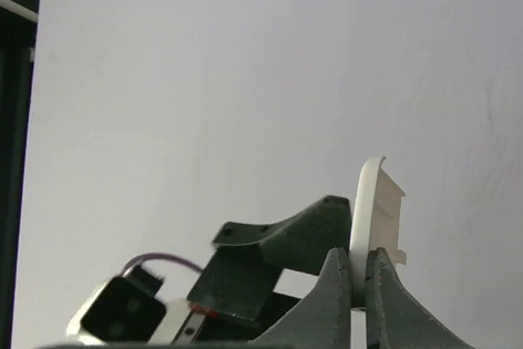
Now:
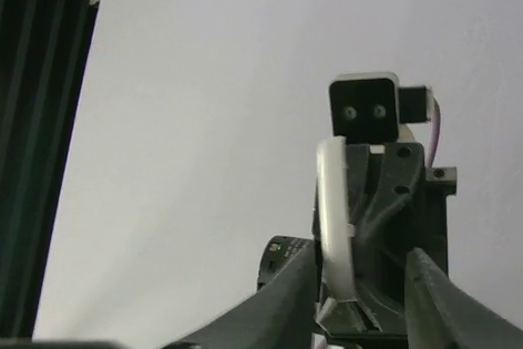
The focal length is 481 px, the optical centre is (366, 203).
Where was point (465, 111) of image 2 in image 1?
[417, 119]
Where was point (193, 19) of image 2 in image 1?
[133, 64]
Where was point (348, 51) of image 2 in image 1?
[294, 76]
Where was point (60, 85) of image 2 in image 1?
[9, 147]
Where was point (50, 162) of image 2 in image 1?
[8, 226]
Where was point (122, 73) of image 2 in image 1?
[67, 127]
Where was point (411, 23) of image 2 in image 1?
[352, 41]
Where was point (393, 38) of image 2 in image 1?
[337, 57]
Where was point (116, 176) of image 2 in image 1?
[75, 232]
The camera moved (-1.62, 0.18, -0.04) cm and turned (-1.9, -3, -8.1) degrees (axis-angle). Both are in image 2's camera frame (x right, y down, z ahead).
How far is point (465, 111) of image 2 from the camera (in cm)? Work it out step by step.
Match in image 1: (417, 119)
Lens distortion: small
With the camera's turn undone = (417, 119) rotated by (1.9, 3, 8.1) degrees = (456, 112)
Parallax in x = 456 - 465 = -9 px, too small to triangulate
Estimated depth ≈ 78.7 cm
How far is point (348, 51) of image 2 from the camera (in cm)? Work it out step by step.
Match in image 1: (294, 76)
Lens distortion: small
With the camera's turn undone = (294, 76) rotated by (1.9, 3, 8.1) degrees = (339, 52)
Parallax in x = 339 - 348 = -9 px, too small to triangulate
Estimated depth ≈ 79.4 cm
